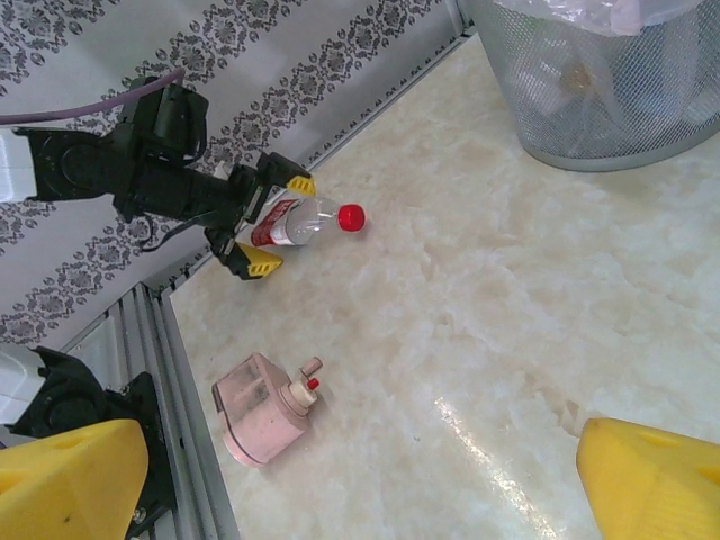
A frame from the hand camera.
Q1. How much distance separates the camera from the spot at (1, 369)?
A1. 37.4cm

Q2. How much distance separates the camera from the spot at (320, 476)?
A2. 38.1cm

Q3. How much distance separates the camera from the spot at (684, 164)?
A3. 38.7cm

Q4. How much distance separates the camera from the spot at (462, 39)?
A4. 73.0cm

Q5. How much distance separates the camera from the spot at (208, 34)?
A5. 61.2cm

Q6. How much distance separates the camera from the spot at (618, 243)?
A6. 37.5cm

